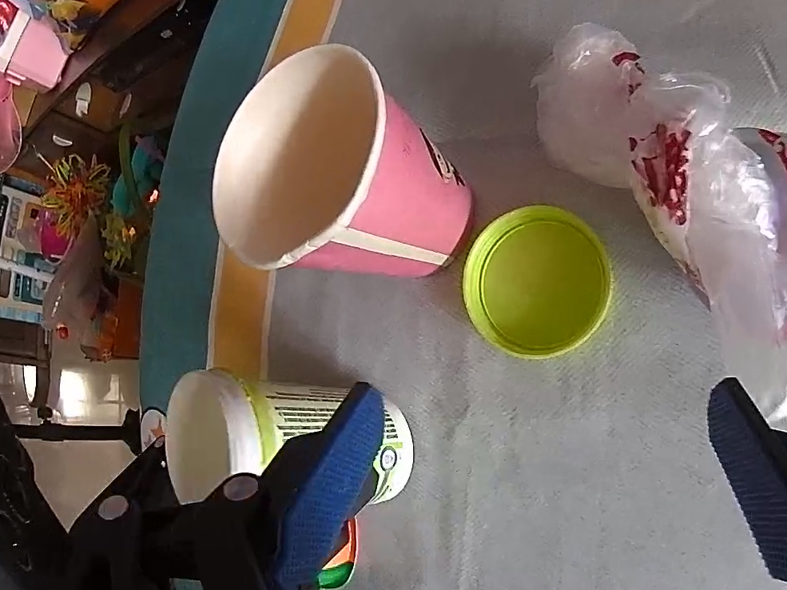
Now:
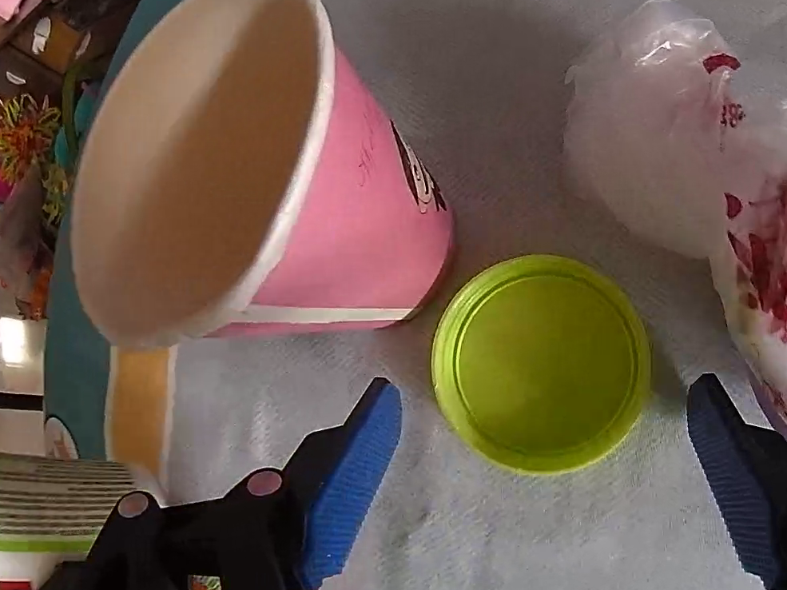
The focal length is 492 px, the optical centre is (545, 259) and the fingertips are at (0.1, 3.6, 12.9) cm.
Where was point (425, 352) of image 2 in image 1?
[457, 286]
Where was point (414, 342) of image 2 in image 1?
[449, 280]
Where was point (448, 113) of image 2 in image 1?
[459, 120]
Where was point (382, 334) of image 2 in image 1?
[426, 277]
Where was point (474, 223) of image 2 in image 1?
[484, 191]
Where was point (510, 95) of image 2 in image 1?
[503, 101]
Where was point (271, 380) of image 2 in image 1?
[347, 318]
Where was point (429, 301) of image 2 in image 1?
[458, 251]
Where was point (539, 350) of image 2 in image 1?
[535, 272]
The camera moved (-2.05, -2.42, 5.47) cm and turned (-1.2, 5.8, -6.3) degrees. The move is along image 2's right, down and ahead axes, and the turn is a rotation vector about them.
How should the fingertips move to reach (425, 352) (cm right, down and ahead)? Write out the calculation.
In image 1: (457, 286)
Lens distortion: small
Without the rotation = (457, 286) rotated by (1.2, -5.8, 6.3) degrees = (403, 263)
Disparity in y = 263 - 352 = -89 px
Pixels from centre = 263 - 259 = 4 px
Depth = (focal length * move down - pixels from centre * move ahead) / disparity = (492 * (-2.42) - 4 * 5.47) / (-89) = (-1190.64 - 21.88) / (-89) = -1212.52 / (-89) = 13.6 cm
Right of the camera = (x - centre x) * depth / focal length = (425 - 545) * 13.6 / 492 = -3.3 cm
Down from the camera = (y - centre y) * depth / focal length = (352 - 259) * 13.6 / 492 = 2.6 cm
Offset = (right, down, depth) - fingertips = (-3.3, 2.6, 13.6) - (0.1, 3.6, 12.9) = (-3.4, -1.0, 0.7) cm
Between the fingers? maybe
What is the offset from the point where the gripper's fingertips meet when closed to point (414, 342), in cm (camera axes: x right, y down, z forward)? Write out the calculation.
In image 1: (449, 280)
Lens distortion: small
Without the rotation = (449, 280) rotated by (1.2, -5.8, 6.3) degrees = (395, 256)
Disparity in y = 256 - 342 = -86 px
Pixels from centre = 256 - 259 = -3 px
Depth = (focal length * move down - pixels from centre * move ahead) / disparity = (492 * (-2.42) - (-3) * 5.47) / (-86) = (-1190.64 - (-16.41)) / (-86) = -1174.23 / (-86) = 13.7 cm
Right of the camera = (x - centre x) * depth / focal length = (414 - 545) * 13.7 / 492 = -3.6 cm
Down from the camera = (y - centre y) * depth / focal length = (342 - 259) * 13.7 / 492 = 2.3 cm
Offset = (right, down, depth) - fingertips = (-3.6, 2.3, 13.7) - (0.1, 3.6, 12.9) = (-3.7, -1.3, 0.8) cm
Between the fingers? maybe
